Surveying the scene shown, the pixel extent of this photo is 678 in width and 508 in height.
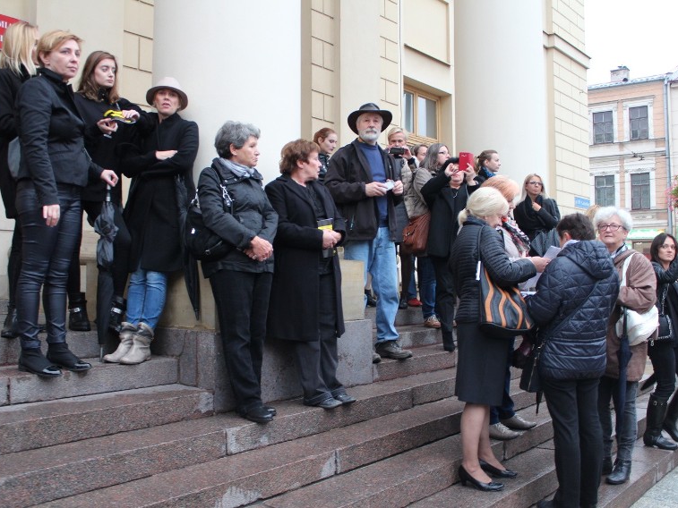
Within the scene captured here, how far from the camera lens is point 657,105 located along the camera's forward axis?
41.9 m

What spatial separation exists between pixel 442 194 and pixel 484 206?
240 cm

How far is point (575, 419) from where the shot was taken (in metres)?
4.04

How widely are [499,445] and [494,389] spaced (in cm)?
91

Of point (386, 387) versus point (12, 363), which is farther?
point (386, 387)

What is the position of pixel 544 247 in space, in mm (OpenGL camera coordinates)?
(2118, 69, -7366)

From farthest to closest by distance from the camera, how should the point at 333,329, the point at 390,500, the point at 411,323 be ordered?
1. the point at 411,323
2. the point at 333,329
3. the point at 390,500

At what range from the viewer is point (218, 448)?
3774 mm

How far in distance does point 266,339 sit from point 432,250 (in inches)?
93.8

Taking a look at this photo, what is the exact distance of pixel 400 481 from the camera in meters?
3.89

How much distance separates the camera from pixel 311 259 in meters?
4.52

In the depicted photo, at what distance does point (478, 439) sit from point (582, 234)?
1366 millimetres

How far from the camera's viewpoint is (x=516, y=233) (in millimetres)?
4507

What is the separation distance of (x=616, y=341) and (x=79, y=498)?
11.4 feet

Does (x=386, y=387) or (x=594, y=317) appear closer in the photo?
(x=594, y=317)

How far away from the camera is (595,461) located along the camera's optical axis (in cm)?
413

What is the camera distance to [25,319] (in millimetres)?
3689

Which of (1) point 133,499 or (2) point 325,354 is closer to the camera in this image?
(1) point 133,499

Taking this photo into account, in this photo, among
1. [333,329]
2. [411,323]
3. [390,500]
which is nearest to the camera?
[390,500]

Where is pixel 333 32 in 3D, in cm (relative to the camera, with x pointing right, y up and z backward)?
(-8, 314, -1012)

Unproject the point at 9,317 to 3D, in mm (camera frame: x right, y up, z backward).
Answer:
(-1862, -357, -4032)

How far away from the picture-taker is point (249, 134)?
430cm

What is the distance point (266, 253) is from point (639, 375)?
2763mm
